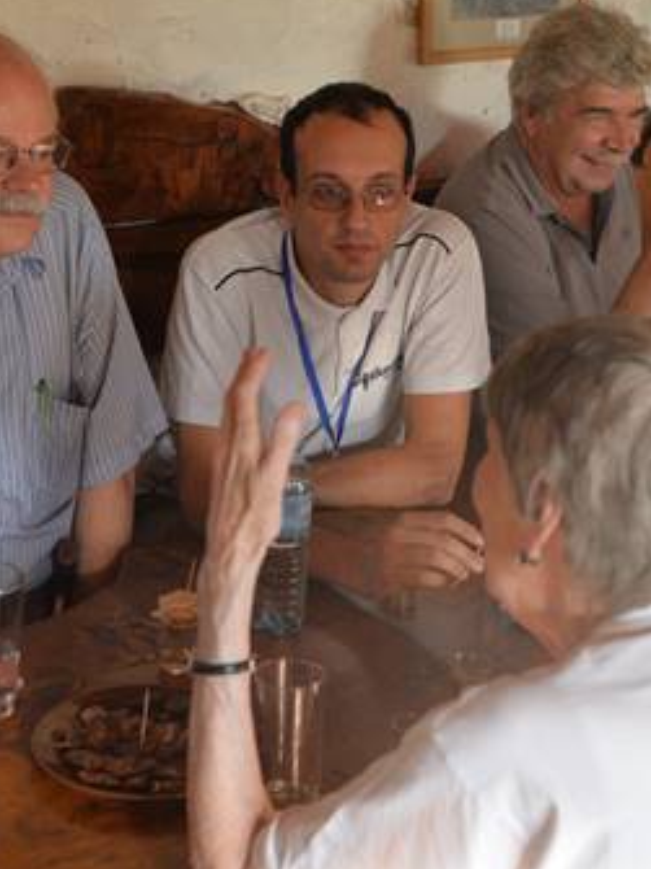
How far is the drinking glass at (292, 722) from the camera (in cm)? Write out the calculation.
Edges: (287, 656), (287, 805)
True span ≈ 15.6 cm
Span in the image = 805 − 656 = 149 px
Focal length ≈ 1490 px
Depth = focal length × true span / span in the image = 1490 × 15.6 / 149 = 156.0 cm
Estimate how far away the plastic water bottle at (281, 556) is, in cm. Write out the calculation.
Edges: (293, 470), (278, 638)
True span ≈ 21.4 cm
Span in the image = √((293 − 278)² + (638 − 470)²) = 169 px
Depth = focal length × true span / span in the image = 1490 × 21.4 / 169 = 188.7 cm
